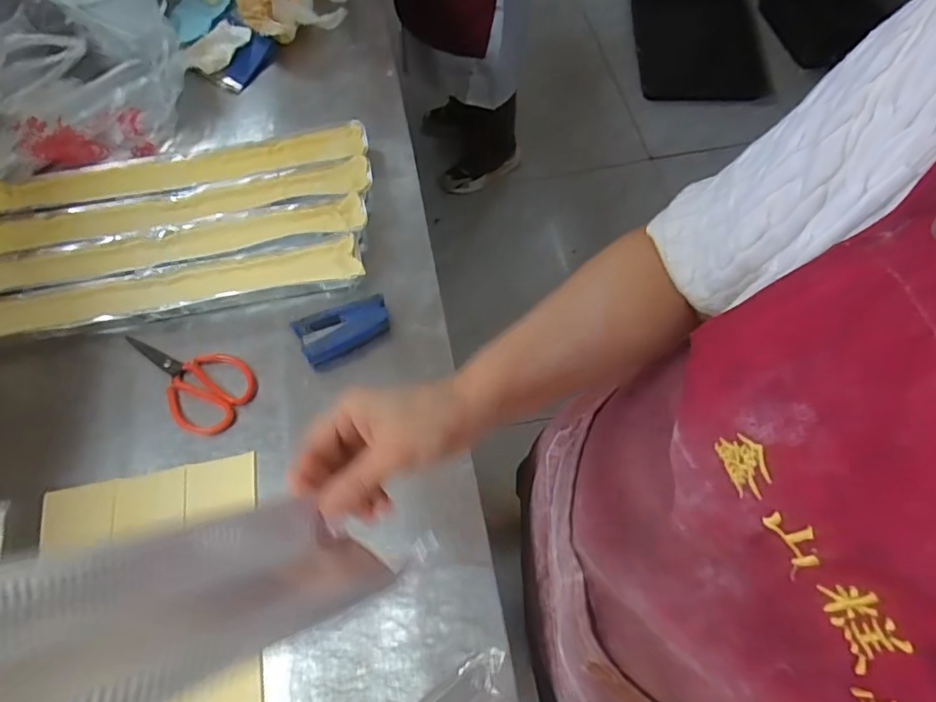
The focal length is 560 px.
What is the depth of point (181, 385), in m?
0.682
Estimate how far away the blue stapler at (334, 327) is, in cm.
69.2
